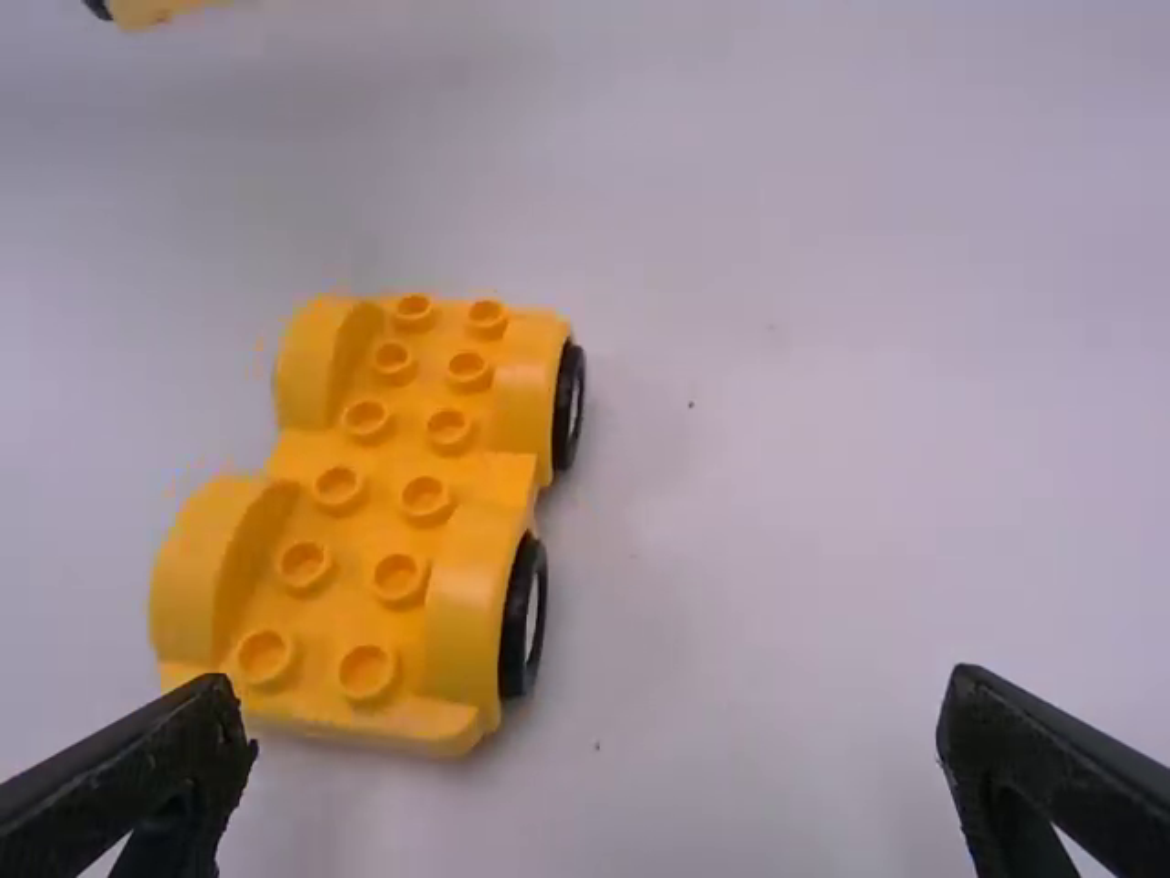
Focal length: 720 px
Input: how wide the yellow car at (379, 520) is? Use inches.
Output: about 2.2 in
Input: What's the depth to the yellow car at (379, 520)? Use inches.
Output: about 5.0 in
